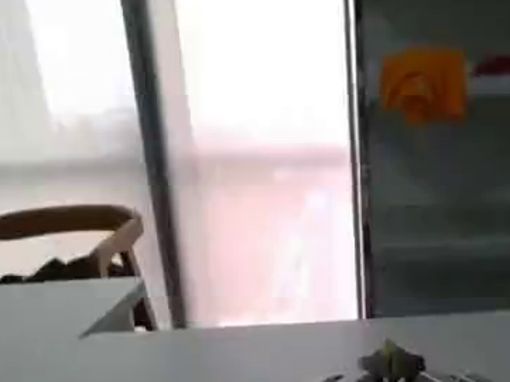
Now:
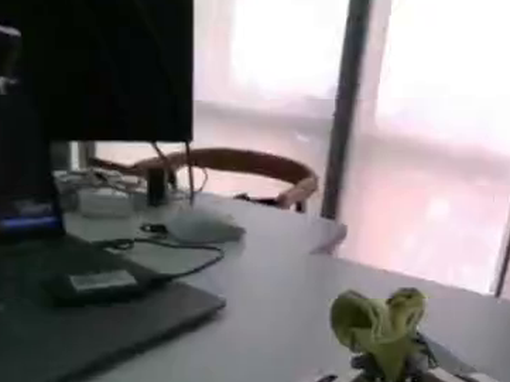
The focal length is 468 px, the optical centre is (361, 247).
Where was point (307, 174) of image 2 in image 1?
[126, 217]
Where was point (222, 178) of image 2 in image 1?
[31, 246]
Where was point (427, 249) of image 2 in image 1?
[283, 260]
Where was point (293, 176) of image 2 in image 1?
[109, 222]
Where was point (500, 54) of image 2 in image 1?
[297, 46]
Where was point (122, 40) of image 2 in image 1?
out of view
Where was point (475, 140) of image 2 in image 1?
[298, 138]
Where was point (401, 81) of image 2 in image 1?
[204, 93]
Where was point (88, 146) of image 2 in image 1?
out of view
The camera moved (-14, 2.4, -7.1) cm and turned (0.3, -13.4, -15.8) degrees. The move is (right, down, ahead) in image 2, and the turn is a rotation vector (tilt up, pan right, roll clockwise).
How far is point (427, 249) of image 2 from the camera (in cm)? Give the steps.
Match in image 1: (283, 260)
Lens distortion: small
Corrected for the turn = (283, 260) rotated by (-0.3, 13.4, 15.8) degrees = (391, 256)
Disparity in x = 391 − 427 = -36 px
Pixels from centre = 391 − 361 = 30 px
Depth = (focal length × move right − pixels from centre × move ahead) / disparity = (468 × (-14) − 30 × (-7.1)) / (-36) = (-6552 − (-213)) / (-36) = -6339 / (-36) = 176.1 cm
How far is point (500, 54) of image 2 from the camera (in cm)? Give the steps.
Match in image 1: (297, 46)
Lens distortion: small
Corrected for the turn = (297, 46) rotated by (-0.3, 13.4, 15.8) degrees = (463, 52)
Disparity in x = 463 − 500 = -37 px
Pixels from centre = 463 − 361 = 102 px
Depth = (focal length × move right − pixels from centre × move ahead) / disparity = (468 × (-14) − 102 × (-7.1)) / (-37) = (-6552 − (-724.2)) / (-37) = -5827.8 / (-37) = 157.5 cm
